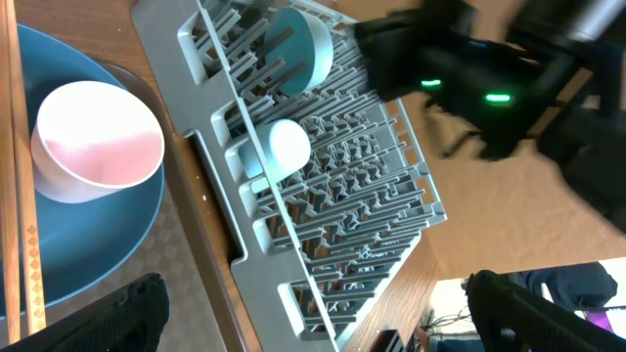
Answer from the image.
[request] Robot, is the light-blue bowl at <92, 231> under 20 centimetres from your finger tips? Format: JSON
[reply] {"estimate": false}
